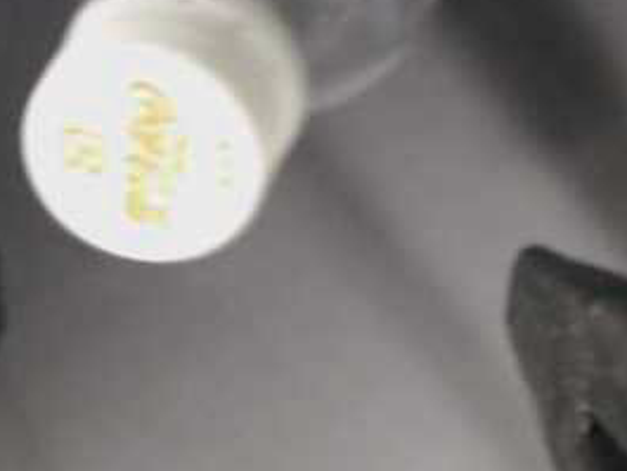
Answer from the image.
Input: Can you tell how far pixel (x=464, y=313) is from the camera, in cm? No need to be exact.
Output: 40 cm
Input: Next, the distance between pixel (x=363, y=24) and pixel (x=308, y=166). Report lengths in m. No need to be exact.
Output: 0.14 m
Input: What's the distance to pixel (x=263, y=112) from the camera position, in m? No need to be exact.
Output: 0.19 m
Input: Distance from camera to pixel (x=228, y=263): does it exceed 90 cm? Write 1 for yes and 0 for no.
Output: 0
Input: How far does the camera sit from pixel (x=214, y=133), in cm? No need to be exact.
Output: 18 cm
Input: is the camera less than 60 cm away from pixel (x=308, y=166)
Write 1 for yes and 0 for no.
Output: 1
